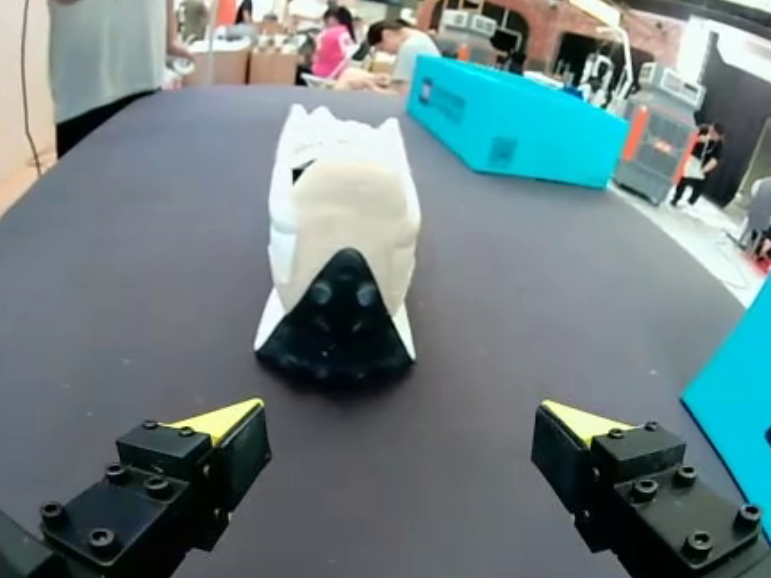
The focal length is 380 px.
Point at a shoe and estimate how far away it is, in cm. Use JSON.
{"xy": [345, 211], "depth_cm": 15.4}
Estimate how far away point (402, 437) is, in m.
0.18
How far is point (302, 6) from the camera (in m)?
4.16
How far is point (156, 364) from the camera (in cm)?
18.1
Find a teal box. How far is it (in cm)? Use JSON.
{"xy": [507, 125], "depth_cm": 49.9}
